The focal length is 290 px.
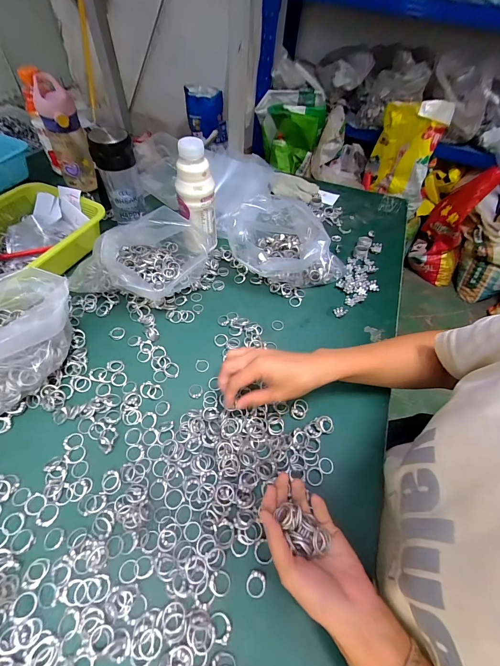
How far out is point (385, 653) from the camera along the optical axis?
0.231m

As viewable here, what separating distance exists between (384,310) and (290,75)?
155.6 cm

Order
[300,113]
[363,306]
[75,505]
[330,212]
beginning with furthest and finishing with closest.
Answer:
[300,113] → [330,212] → [363,306] → [75,505]

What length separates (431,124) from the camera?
1.201 metres

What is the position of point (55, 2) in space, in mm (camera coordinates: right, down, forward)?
(-1072, -1823, 1622)

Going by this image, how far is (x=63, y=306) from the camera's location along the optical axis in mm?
369

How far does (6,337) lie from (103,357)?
0.132 metres

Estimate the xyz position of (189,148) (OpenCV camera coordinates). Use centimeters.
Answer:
(-9.2, -28.0, 44.6)

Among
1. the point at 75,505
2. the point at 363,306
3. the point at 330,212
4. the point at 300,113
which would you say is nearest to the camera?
the point at 75,505

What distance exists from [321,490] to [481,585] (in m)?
0.188

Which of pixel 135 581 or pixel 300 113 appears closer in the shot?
pixel 135 581

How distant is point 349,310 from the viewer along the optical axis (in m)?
0.526

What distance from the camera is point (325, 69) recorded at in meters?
1.536

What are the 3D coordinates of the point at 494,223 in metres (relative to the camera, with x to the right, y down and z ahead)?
(1.222, -0.548, 1.471)

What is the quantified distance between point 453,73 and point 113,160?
1.557m

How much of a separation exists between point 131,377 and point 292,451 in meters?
0.248

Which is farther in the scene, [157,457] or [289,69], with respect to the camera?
[289,69]

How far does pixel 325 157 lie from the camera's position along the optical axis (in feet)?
4.633

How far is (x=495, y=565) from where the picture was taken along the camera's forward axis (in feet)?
0.585

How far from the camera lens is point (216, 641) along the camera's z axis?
0.273 metres

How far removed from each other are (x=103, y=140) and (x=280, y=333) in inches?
16.65

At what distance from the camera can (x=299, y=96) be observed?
4.796 ft

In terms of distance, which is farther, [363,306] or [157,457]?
[363,306]
